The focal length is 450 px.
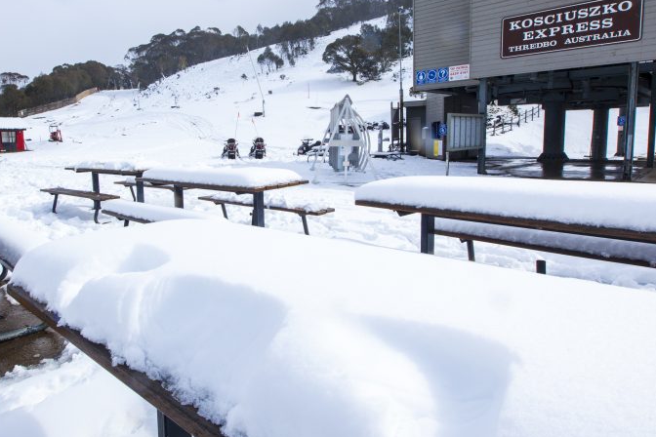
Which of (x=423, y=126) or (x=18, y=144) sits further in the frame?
(x=18, y=144)

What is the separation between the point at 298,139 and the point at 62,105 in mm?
53196

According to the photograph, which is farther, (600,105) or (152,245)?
(600,105)

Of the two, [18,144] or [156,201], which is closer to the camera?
[156,201]

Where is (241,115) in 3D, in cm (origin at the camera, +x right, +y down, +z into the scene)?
(-815, -966, 4092)

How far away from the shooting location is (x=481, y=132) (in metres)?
13.2

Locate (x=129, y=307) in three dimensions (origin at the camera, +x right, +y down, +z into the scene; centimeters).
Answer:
(-58, 26, 128)

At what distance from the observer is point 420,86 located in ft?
48.4

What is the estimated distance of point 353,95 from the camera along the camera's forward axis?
161 feet

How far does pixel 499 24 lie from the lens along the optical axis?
12540mm

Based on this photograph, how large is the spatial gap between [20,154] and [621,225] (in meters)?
32.2

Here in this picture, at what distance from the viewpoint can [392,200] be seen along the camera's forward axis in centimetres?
359

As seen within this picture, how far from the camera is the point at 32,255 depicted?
174 cm

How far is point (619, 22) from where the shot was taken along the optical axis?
1116 cm

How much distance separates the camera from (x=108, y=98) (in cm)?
7074

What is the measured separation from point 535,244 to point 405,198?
1030mm

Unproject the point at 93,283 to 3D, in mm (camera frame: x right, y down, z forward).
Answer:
(-768, 211, 1415)

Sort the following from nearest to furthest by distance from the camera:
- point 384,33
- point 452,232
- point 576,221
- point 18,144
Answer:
point 576,221 < point 452,232 < point 18,144 < point 384,33

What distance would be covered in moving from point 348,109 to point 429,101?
745cm

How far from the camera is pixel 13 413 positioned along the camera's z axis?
2.21 m

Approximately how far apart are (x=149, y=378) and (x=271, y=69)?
75185 mm

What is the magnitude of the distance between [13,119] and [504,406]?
41.8 m

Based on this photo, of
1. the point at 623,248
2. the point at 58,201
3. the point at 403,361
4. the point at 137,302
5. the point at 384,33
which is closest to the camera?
the point at 403,361
